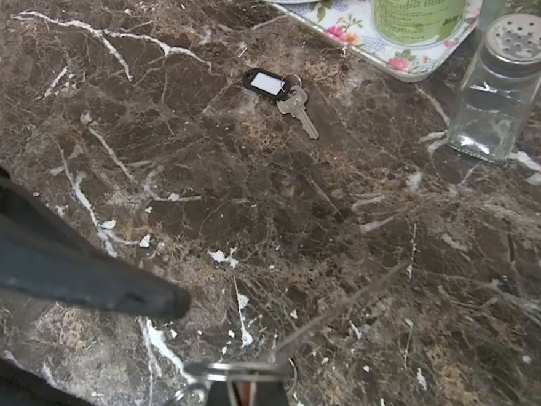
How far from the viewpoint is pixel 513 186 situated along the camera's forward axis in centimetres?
28.0

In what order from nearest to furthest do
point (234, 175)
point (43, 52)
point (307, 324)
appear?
point (307, 324), point (234, 175), point (43, 52)

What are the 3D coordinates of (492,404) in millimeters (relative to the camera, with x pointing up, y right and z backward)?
(-100, 118, -238)

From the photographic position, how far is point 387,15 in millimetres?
318

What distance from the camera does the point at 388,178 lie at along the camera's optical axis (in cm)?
29.9

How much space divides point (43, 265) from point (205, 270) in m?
0.23

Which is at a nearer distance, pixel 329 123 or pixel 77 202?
pixel 329 123

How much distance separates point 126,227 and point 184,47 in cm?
18.1

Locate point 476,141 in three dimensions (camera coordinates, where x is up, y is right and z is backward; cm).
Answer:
(3.8, 13.2, -27.4)

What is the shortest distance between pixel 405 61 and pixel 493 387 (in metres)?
0.22

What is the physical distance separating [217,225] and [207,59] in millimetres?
163

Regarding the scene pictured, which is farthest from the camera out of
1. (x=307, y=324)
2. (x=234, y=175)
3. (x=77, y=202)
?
(x=77, y=202)

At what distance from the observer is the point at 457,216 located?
0.918 ft

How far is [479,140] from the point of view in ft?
0.89

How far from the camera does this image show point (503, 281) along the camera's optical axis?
10.22 inches

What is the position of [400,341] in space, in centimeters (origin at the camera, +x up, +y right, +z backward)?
(-7.6, 7.6, -25.9)

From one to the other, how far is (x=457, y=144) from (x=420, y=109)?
1.66 inches

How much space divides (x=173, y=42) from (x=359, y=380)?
0.33m

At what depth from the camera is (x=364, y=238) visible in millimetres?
287

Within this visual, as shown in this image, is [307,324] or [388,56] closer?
[307,324]

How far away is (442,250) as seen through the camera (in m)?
0.27

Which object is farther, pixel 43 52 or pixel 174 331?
pixel 43 52

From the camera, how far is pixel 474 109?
0.25 metres
